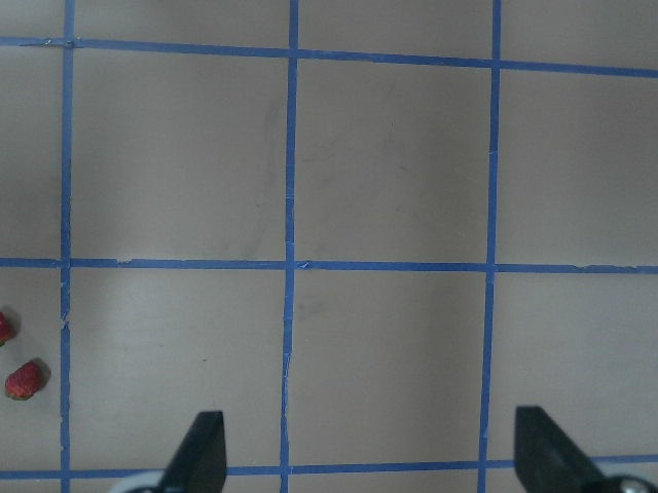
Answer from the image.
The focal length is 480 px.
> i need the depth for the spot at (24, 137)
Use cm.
50.8 centimeters
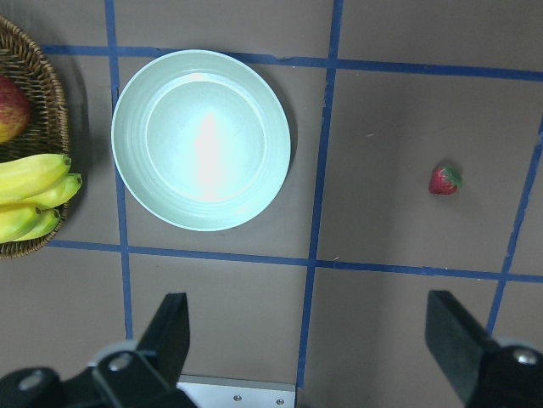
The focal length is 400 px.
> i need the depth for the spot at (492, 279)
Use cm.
49.2 centimeters
